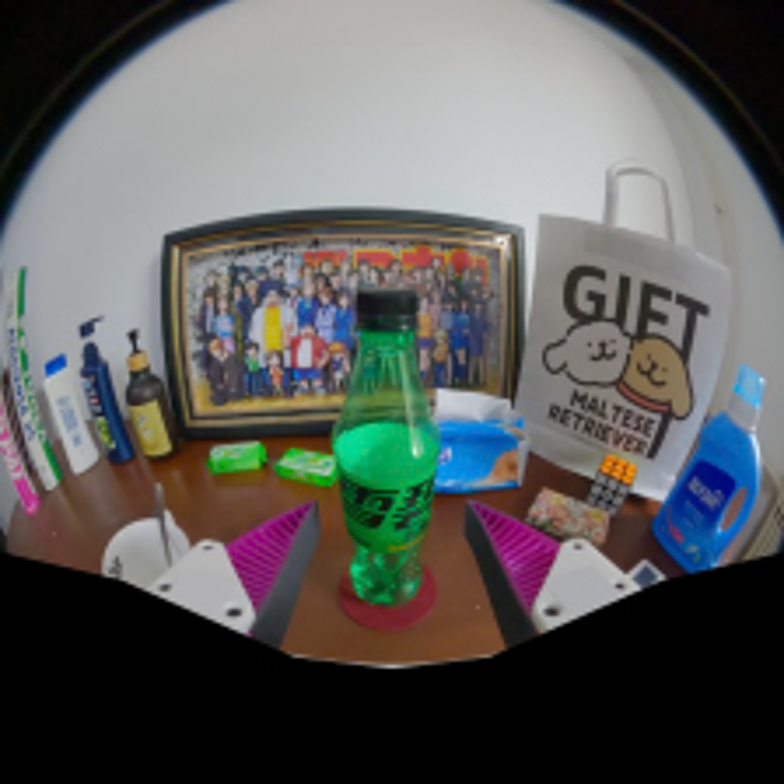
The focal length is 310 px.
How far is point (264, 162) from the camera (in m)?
0.381
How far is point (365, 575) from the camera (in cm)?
20.4
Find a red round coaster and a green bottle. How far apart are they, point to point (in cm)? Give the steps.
Red round coaster: pixel (372, 617), depth ≈ 20.8 cm
Green bottle: pixel (386, 435), depth ≈ 14.7 cm
Offset in the image plane ≈ 17.3 cm
Depth offset = 20.8 - 14.7 = 6.1 cm
Straight-line distance = sqrt(offset in the image plane^2 + depth offset^2) = sqrt(17.3^2 + 6.1^2) = 18.3 cm
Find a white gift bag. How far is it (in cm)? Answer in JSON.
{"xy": [624, 341], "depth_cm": 30.2}
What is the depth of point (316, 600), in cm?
22.2
